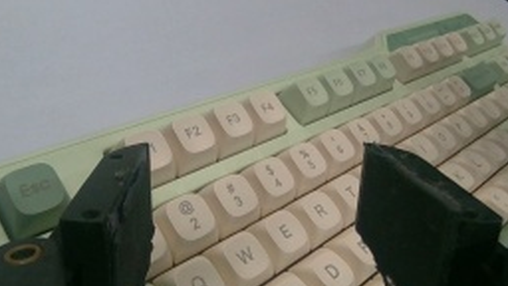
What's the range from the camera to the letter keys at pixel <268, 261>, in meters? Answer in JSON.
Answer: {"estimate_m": 0.137}
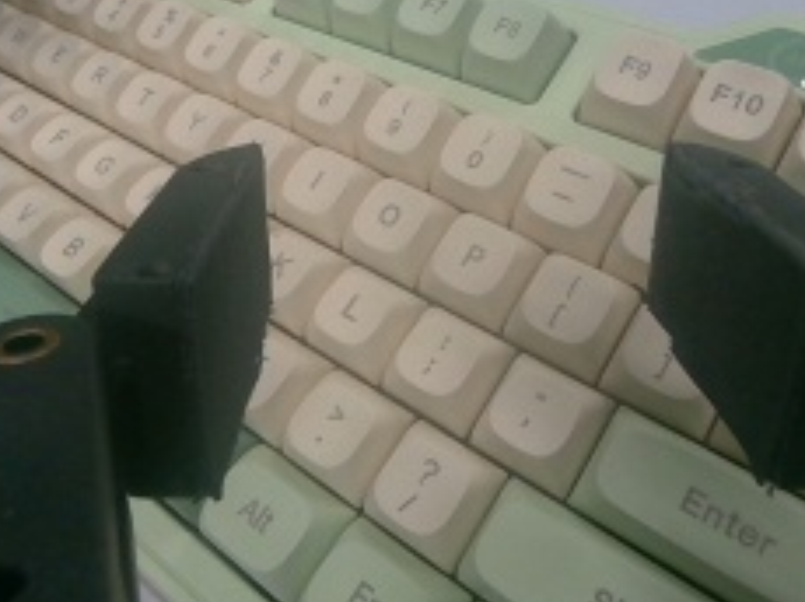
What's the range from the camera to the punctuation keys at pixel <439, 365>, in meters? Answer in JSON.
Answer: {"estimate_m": 0.129}
